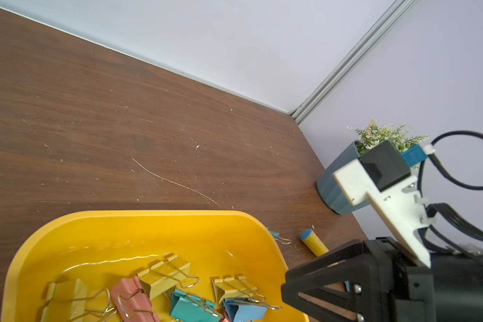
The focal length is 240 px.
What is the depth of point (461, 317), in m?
0.161
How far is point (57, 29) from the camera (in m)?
0.374
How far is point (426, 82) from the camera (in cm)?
56.2
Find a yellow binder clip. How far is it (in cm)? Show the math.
Pixel: (167, 274)
Edges: (145, 290), (190, 264)
Size in the image = sqrt((190 - 145)^2 + (290 - 264)^2) = 52 px
Real size: about 5.3 cm
Distance = focal length * real size / size in the image = 240 * 5.3 / 52 = 24.5 cm
